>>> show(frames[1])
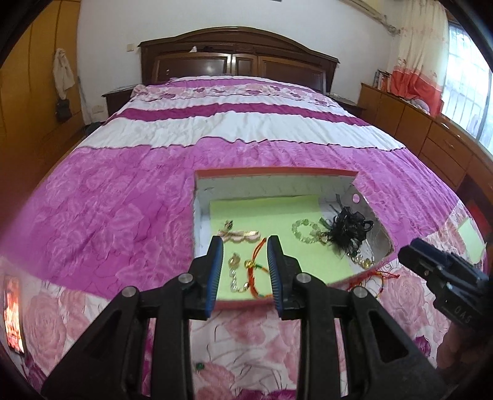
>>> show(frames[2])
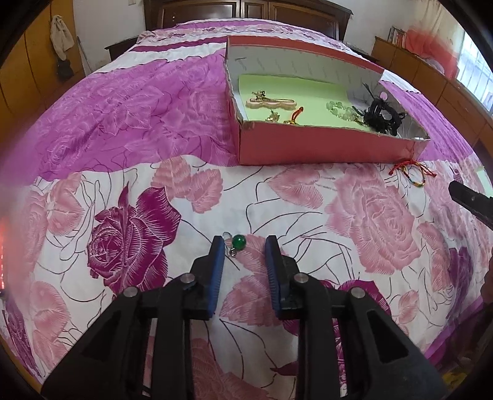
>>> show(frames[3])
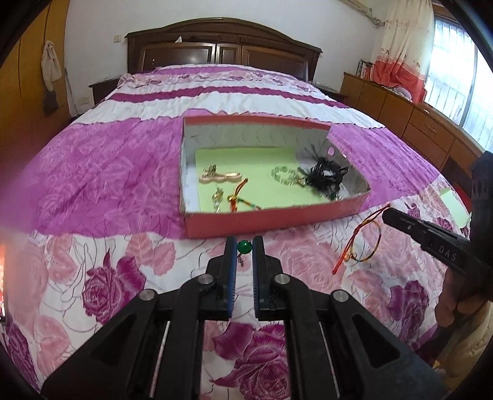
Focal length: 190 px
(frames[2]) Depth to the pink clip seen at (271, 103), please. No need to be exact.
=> Its depth is about 218 mm.
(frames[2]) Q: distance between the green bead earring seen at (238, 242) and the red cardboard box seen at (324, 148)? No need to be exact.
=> Approximately 109 mm.
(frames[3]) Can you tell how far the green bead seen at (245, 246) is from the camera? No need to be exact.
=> The depth is 118 mm.
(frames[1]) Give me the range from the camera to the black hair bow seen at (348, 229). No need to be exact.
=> 251 mm, roughly.
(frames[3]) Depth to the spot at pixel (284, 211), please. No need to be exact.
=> 205 mm from the camera.
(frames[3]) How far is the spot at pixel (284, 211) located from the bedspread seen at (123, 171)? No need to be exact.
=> I get 259 mm.
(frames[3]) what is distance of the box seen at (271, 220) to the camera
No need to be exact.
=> Approximately 216 mm.
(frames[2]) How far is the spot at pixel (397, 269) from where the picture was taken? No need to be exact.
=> Depth: 113 mm.
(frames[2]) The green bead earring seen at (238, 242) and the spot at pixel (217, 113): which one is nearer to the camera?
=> The green bead earring seen at (238, 242) sits closer.
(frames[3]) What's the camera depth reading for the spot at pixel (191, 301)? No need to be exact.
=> Estimated at 63 mm.
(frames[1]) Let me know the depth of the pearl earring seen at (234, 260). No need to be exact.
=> Approximately 239 mm.
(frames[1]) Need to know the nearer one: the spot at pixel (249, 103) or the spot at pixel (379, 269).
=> I'd say the spot at pixel (379, 269).
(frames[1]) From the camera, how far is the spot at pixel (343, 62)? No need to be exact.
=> Estimated at 1543 mm.
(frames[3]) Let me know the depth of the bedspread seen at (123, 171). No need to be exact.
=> I'd estimate 268 mm.
